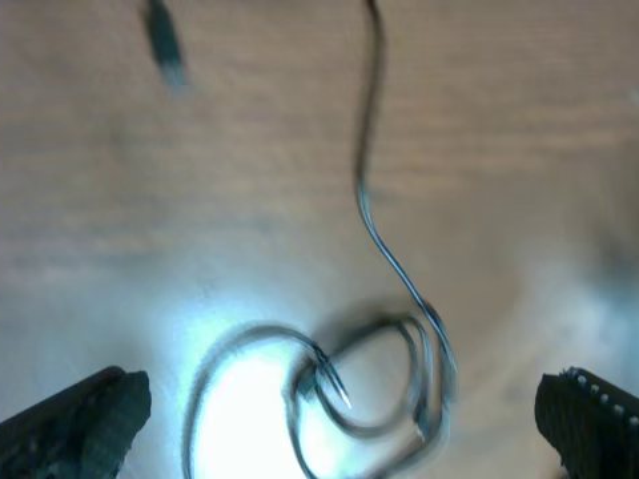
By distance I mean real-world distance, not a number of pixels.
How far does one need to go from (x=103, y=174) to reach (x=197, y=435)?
0.18m

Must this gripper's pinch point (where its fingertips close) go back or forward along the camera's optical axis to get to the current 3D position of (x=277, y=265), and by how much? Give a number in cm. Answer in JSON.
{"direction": "forward", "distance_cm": 20.5}

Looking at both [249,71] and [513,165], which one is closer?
[249,71]

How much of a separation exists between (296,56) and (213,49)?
0.168ft

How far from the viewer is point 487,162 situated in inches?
13.88

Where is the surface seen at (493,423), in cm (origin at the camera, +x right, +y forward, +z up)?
(17.5, 42.2, -18.5)

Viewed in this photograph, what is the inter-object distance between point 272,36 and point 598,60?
1.014ft

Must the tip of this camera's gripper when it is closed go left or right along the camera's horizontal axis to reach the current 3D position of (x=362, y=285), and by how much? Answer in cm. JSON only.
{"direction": "right", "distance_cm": 2.8}

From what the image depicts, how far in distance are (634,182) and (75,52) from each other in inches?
19.93

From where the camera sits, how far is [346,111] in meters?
0.30

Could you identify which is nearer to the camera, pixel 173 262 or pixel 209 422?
pixel 173 262

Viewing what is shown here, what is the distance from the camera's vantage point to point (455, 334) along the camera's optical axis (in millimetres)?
378

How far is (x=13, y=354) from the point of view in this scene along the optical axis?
0.25m

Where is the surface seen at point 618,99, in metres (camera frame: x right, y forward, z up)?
(0.291, 0.400, 0.137)

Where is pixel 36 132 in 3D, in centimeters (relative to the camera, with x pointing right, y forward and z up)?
(-14.7, 23.4, 5.6)

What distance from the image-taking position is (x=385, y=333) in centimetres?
34.7

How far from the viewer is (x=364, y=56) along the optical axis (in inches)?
11.55

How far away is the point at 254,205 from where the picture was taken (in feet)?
0.94

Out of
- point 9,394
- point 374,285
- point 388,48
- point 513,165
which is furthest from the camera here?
point 513,165

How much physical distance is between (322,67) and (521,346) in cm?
32.4

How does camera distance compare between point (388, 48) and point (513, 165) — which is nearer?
point (388, 48)

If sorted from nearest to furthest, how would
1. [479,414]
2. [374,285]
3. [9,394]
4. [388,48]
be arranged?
[9,394] → [388,48] → [374,285] → [479,414]

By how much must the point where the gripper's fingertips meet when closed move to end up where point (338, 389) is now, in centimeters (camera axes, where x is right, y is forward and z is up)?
(1.1, 24.5, -8.4)

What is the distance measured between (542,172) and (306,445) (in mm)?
310

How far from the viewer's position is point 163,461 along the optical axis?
0.971 ft

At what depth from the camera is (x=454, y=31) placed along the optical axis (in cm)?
31.6

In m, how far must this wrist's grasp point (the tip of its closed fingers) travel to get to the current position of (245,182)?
0.20
